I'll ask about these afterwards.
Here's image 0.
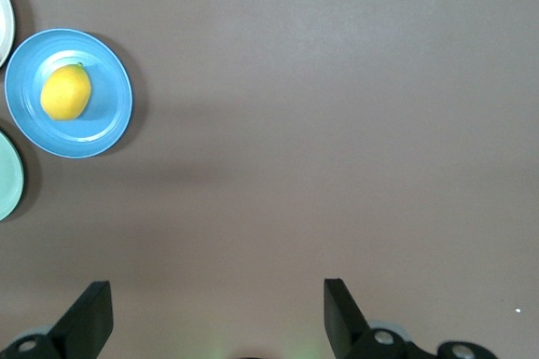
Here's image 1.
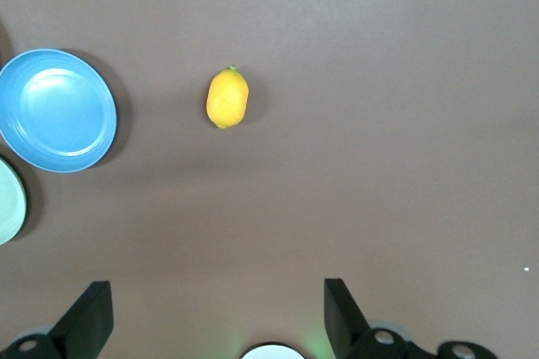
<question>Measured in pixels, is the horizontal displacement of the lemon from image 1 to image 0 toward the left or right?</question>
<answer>Left.</answer>
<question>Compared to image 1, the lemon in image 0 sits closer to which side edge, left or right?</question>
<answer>Left.</answer>
